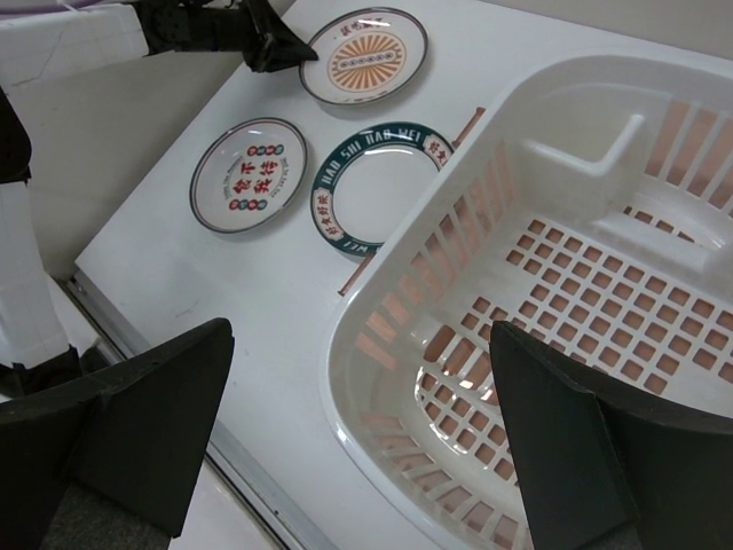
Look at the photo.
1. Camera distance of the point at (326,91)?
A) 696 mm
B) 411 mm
A
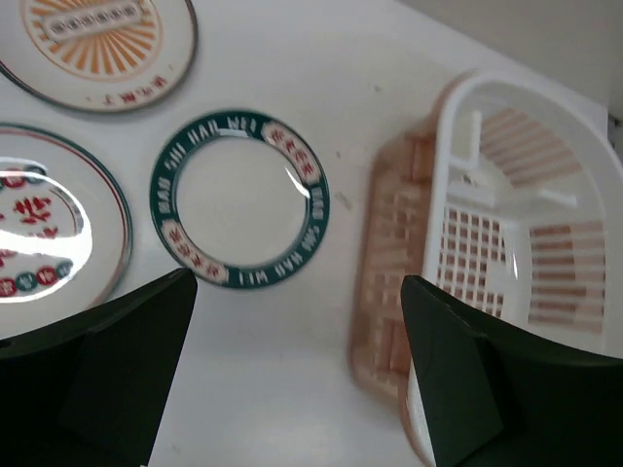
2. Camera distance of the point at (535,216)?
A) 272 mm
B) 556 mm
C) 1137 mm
B
